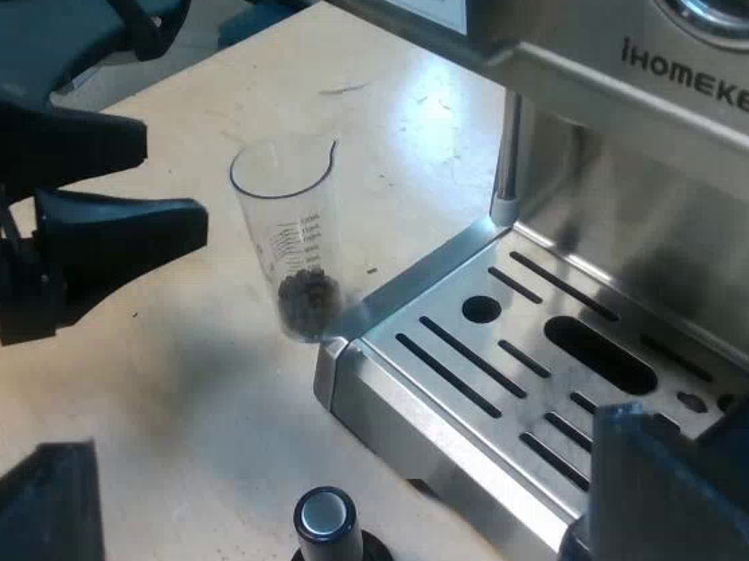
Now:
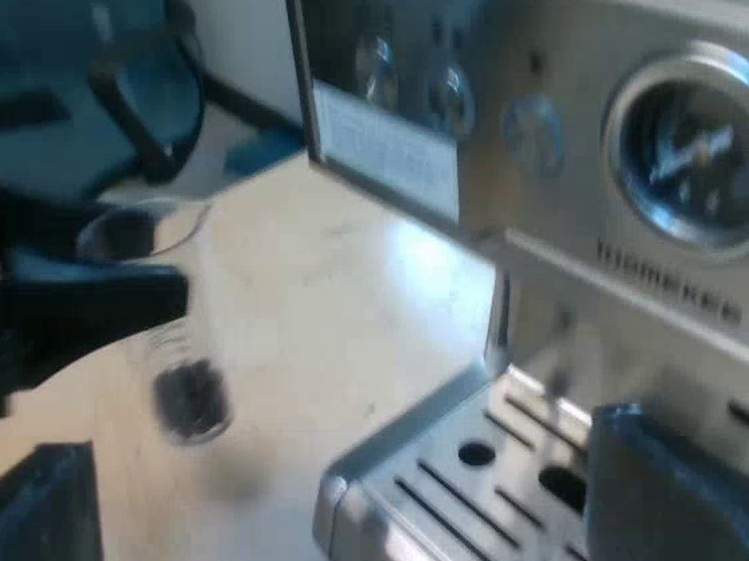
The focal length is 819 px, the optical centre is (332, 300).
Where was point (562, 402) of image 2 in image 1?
[571, 258]
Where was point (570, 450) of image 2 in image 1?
[579, 302]
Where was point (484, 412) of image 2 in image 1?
[489, 269]
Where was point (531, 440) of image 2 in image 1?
[538, 295]
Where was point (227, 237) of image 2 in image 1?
[220, 101]
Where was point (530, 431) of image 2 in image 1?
[537, 285]
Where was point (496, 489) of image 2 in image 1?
[501, 342]
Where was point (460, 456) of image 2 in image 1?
[464, 314]
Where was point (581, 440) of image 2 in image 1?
[591, 294]
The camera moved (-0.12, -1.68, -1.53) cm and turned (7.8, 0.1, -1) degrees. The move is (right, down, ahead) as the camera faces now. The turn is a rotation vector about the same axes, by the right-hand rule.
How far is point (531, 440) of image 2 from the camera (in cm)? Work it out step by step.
Match in image 1: (538, 295)
Lens distortion: small
Corrected for the turn = (538, 295) rotated by (-7.8, -0.1, 1) degrees = (537, 411)
Parallax in y = 411 − 440 = -29 px
Pixels from centre = 411 − 300 = 111 px
Depth = (focal length × move down − pixels from centre × move ahead) ÷ parallax = (819 × (-1.68) − 111 × (-1.53)) ÷ (-29) = (-1375.92 − (-169.83)) ÷ (-29) = -1206.09 ÷ (-29) = 41.6 cm
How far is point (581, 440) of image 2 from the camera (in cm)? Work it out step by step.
Match in image 1: (591, 294)
Lens distortion: small
Corrected for the turn = (591, 294) rotated by (-7.8, -0.1, 1) degrees = (591, 411)
Parallax in y = 411 − 440 = -29 px
Pixels from centre = 411 − 300 = 111 px
Depth = (focal length × move down − pixels from centre × move ahead) ÷ parallax = (819 × (-1.68) − 111 × (-1.53)) ÷ (-29) = (-1375.92 − (-169.83)) ÷ (-29) = -1206.09 ÷ (-29) = 41.6 cm
